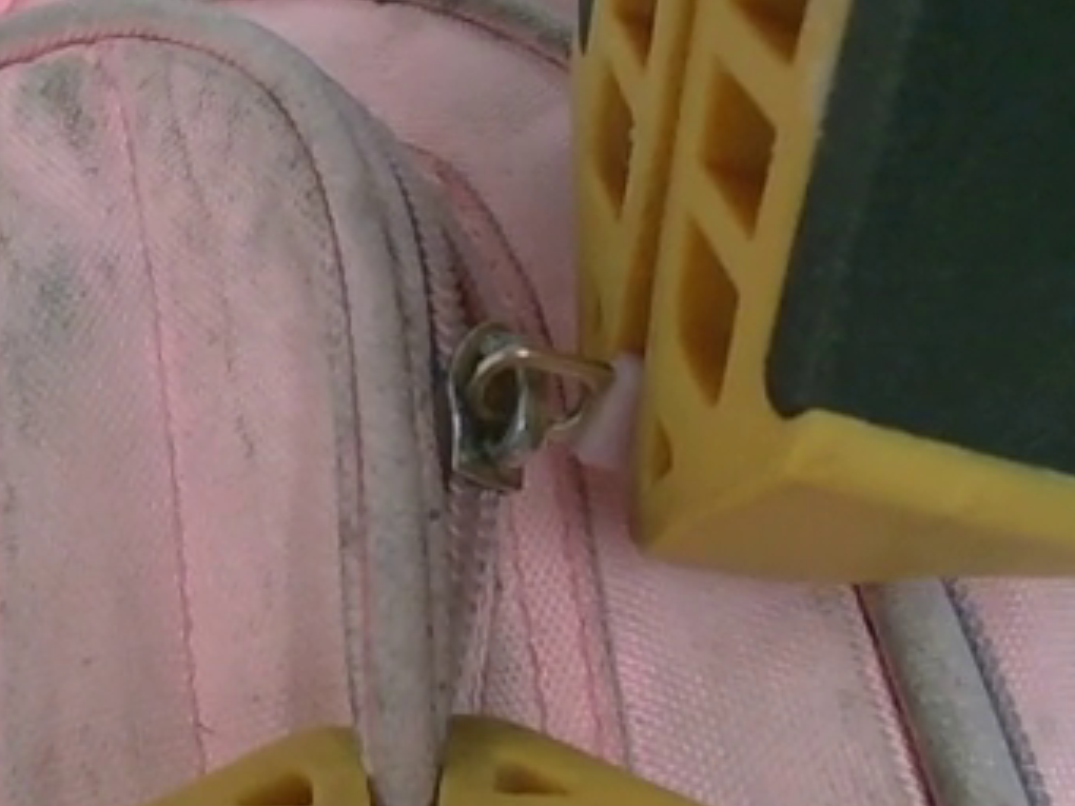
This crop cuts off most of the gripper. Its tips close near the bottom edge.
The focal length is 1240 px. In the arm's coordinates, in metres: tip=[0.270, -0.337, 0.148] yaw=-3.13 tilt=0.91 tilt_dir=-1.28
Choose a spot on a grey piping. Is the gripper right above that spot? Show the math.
Grey piping: pixel (377, 305)
Going straight down, the gripper lands at: (399, 776)
Gap right in the picture ≈ 0.002 m
Gap up in the picture ≈ 0.034 m
Picture right, in the arm's axes = (cos(yaw), sin(yaw)) = (cos(-3.13), sin(-3.13)) = (-1.000, -0.012)
Picture up, in the arm's axes = (-sin(yaw), cos(yaw)) = (0.012, -1.000)
Move = gap right × picture right + gap up × picture up = 0.002 × (-1.000, -0.012) + 0.034 × (0.012, -1.000) = (-0.002, -0.034) m
Goal = tip + move = (0.270, -0.337) + (-0.002, -0.034) = (0.268, -0.371) m
Distance to move = √((-0.002)² + (-0.034)²) = 0.034 m
Lined up (within 0.02 m)? 0.034 ≥ 0.02, so no
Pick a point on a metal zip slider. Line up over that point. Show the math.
Metal zip slider: pixel (491, 406)
Going straight down, the gripper lands at: (399, 776)
Gap right in the picture ≈ 0.010 m
Gap up in the picture ≈ 0.027 m
Picture right, in the arm's axes = (cos(yaw), sin(yaw)) = (cos(-3.13), sin(-3.13)) = (-1.000, -0.012)
Picture up, in the arm's axes = (-sin(yaw), cos(yaw)) = (0.012, -1.000)
Move = gap right × picture right + gap up × picture up = 0.010 × (-1.000, -0.012) + 0.027 × (0.012, -1.000) = (-0.010, -0.027) m
Goal = tip + move = (0.270, -0.337) + (-0.010, -0.027) = (0.260, -0.364) m
Distance to move = √((-0.010)² + (-0.027)²) = 0.029 m
Lined up before moving (within 0.02 m)? 0.029 ≥ 0.02, so no
